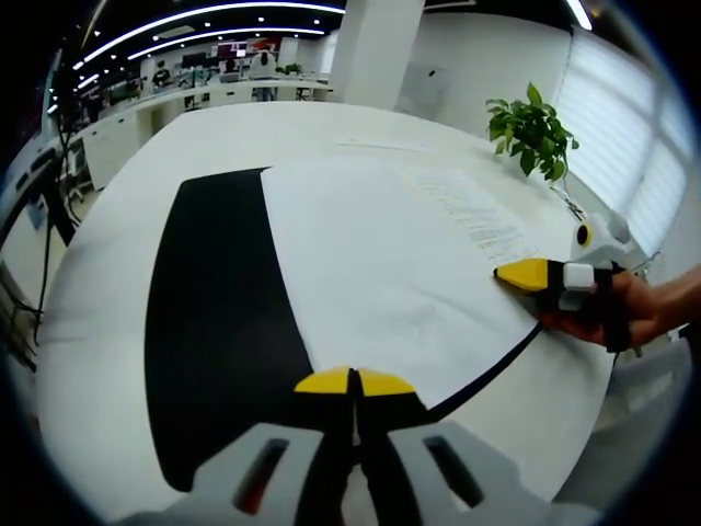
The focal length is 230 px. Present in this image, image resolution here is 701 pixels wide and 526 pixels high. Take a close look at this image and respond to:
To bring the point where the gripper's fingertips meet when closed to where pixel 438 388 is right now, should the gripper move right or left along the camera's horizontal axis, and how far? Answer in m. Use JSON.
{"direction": "right", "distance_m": 0.048}

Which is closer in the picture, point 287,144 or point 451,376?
point 451,376

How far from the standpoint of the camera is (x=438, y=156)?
0.481m

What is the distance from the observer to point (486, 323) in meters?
0.156

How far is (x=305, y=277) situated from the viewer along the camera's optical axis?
0.163 meters

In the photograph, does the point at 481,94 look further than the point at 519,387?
Yes

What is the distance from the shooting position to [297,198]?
23.1 centimetres

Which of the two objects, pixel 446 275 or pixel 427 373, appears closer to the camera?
pixel 427 373

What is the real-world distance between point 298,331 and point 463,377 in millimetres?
111

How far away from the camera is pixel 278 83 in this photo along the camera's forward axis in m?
1.643

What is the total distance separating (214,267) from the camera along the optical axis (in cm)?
15.4

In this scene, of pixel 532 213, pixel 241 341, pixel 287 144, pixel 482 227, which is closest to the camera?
pixel 241 341

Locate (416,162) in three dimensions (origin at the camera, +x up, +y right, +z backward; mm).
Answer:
(191, 120, -399)

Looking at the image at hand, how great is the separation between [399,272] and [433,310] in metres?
0.041

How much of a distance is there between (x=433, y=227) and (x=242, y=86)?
2231 millimetres

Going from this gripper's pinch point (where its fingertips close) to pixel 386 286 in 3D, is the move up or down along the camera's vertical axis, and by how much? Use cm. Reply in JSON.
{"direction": "up", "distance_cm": 4.1}

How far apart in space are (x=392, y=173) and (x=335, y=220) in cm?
15.3

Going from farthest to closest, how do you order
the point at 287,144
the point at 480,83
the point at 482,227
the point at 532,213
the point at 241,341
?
1. the point at 480,83
2. the point at 532,213
3. the point at 287,144
4. the point at 482,227
5. the point at 241,341

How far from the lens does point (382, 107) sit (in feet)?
8.205

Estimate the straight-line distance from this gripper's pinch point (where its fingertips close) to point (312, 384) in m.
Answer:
0.033

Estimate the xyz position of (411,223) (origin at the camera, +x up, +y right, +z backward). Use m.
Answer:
(0.042, 0.060, -0.232)

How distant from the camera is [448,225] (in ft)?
0.796

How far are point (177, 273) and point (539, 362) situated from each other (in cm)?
31.7

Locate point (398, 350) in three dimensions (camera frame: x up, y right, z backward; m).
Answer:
(-0.054, 0.028, -0.134)

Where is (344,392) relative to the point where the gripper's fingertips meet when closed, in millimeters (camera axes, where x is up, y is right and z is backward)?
(6, -7, 32)

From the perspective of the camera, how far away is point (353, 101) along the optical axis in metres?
2.269

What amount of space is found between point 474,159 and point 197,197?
710 mm
